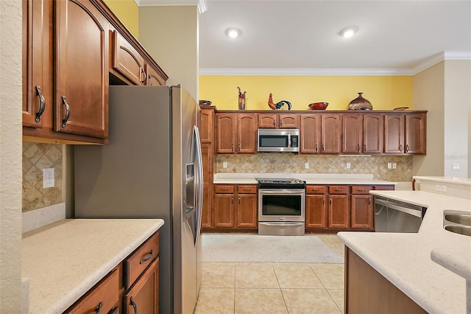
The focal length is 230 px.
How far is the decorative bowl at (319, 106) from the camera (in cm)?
419.1
